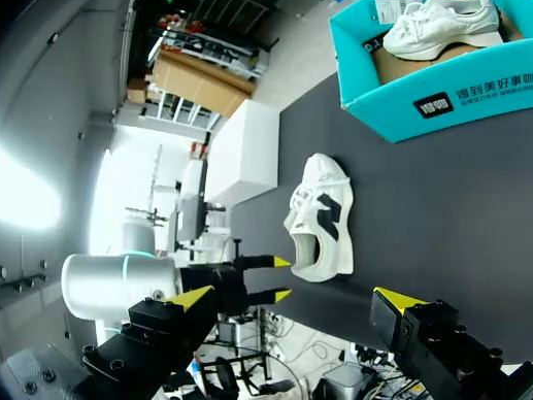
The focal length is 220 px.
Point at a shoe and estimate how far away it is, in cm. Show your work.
Location: (322, 200)
Edges: (287, 218), (347, 218)
Size in the image = 347 - 287 = 60 px
Physical size ~ 12.7 cm
Distance = focal length * physical size / size in the image = 220 * 12.7 / 60 = 46.6 cm
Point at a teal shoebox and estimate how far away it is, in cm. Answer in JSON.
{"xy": [407, 99], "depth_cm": 25.1}
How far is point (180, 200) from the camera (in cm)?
238.7
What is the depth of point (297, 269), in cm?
42.5
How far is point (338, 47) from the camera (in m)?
0.323
